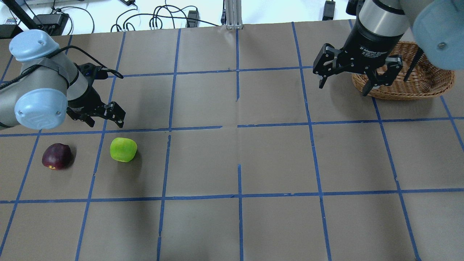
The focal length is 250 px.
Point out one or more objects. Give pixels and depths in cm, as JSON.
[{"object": "aluminium frame post", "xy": [233, 8], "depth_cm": 97.1}]
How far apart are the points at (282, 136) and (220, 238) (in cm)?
37.9
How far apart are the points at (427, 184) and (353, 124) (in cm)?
27.4
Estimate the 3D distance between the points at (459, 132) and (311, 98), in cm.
48.5
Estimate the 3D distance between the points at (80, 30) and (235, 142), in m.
0.981
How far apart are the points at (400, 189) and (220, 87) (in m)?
0.675
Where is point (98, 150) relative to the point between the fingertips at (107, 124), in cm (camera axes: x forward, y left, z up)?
10.9, 8.3, -8.8
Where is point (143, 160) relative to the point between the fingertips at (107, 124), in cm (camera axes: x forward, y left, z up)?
9.1, -7.6, -12.1
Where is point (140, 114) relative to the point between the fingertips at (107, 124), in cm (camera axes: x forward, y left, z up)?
16.9, -3.7, 4.0
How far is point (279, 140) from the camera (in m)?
0.856
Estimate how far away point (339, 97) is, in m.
0.907
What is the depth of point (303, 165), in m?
0.814
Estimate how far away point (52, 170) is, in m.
0.850
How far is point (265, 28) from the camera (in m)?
1.057
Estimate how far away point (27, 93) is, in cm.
44.1
